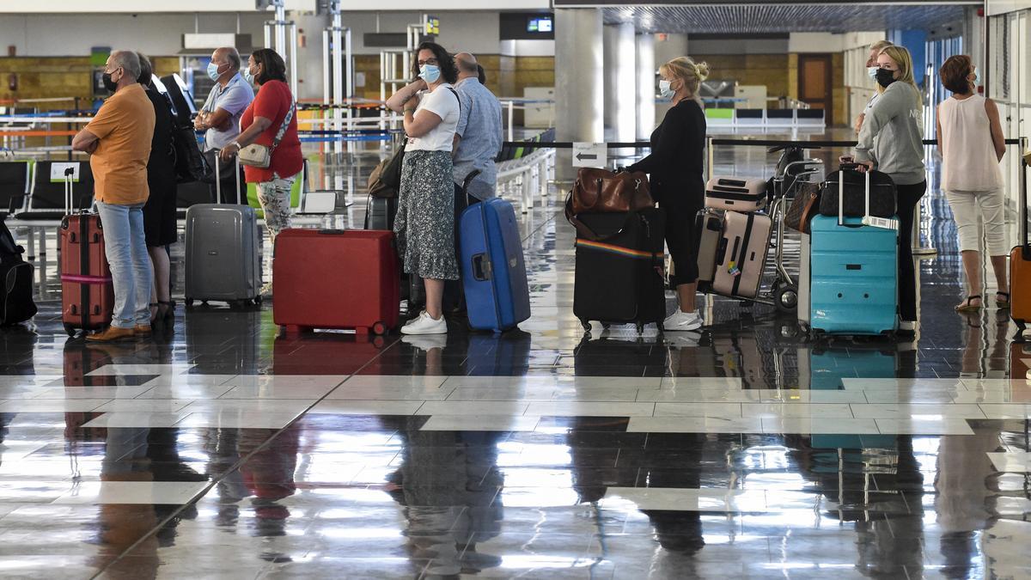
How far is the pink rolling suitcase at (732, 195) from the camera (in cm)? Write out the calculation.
Opposite edges: (705, 193), (766, 196)
Physical size ≈ 35.1 cm
Apparent size = √((766 − 705)² + (196 − 193)²) = 61 px
Focal length ≈ 2920 px
Distance from the camera = focal length × physical size / apparent size = 2920 × 35.1 / 61 = 1680.2 cm
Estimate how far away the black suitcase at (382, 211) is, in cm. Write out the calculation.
Opposite edges: (380, 197), (380, 230)
Physical size ≈ 18.9 cm
Apparent size = 230 − 197 = 33 px
Distance from the camera = focal length × physical size / apparent size = 2920 × 18.9 / 33 = 1672.4 cm
